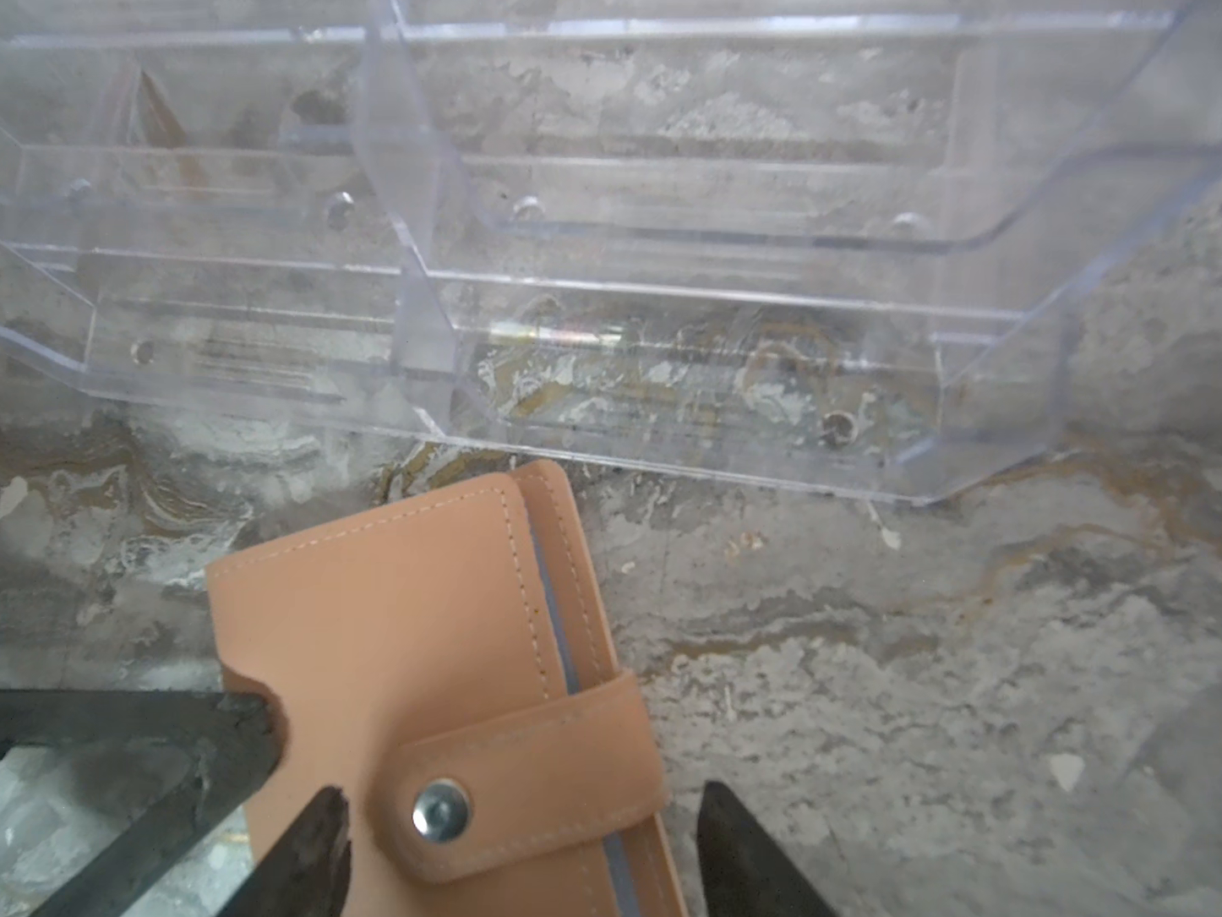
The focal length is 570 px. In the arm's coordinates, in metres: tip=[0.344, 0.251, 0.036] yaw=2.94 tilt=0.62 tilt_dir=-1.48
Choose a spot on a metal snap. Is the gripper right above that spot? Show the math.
Metal snap: at (443, 800)
Where the gripper would land: (531, 816)
Offset right in the picture ≈ -0.015 m
Offset up in the picture ≈ 0.002 m
Picture right, in the arm's axes = (cos(yaw), sin(yaw)) = (cos(2.94), sin(2.94)) = (-0.980, 0.200)
Picture up, in the arm's axes = (-sin(yaw), cos(yaw)) = (-0.200, -0.980)
Move = offset right · picture right + offset up · picture up = -0.015 · (-0.980, 0.200) + 0.002 · (-0.200, -0.980) = (0.014, -0.005) m
Target = tip + move = (0.344, 0.251) + (0.014, -0.005) = (0.358, 0.246) m
Distance to move = √(0.014² + (-0.005)²) = 0.015 m
Lined up (within 0.02 m)? 0.015 < 0.02, so yes
